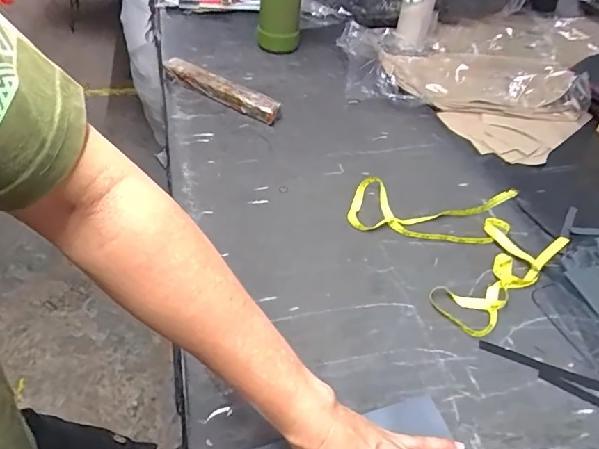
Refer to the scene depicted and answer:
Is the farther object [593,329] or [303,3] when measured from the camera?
[303,3]

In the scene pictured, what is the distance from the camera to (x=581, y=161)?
86.7 cm

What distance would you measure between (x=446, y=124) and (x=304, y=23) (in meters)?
0.559

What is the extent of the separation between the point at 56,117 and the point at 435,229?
1.687 ft

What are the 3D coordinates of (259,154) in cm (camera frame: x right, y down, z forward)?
(-6.5, -11.5, 74.7)

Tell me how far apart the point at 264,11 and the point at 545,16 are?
864 millimetres

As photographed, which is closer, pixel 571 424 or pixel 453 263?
pixel 571 424

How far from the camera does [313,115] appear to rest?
33.53 inches

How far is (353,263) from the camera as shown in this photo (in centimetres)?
58.8

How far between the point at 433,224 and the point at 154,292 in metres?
0.451

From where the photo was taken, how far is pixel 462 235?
64.2 centimetres

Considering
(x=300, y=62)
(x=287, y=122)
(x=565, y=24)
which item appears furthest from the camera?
(x=565, y=24)

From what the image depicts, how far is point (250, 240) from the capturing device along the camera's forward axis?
1.953ft

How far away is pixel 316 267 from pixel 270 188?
0.165 metres

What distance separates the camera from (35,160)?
0.247 metres

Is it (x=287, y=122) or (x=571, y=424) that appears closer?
(x=571, y=424)

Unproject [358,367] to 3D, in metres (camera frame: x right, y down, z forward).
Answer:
(0.062, 0.150, 0.477)

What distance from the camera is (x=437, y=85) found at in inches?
39.25

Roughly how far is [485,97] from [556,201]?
0.982 ft

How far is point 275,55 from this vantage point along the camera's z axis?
103.5cm

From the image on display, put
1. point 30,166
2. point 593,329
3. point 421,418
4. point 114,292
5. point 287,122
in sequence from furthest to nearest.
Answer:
point 287,122, point 593,329, point 421,418, point 114,292, point 30,166

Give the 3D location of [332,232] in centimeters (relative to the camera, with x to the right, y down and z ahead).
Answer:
(4.6, 1.1, 62.7)

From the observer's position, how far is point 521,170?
2.683ft
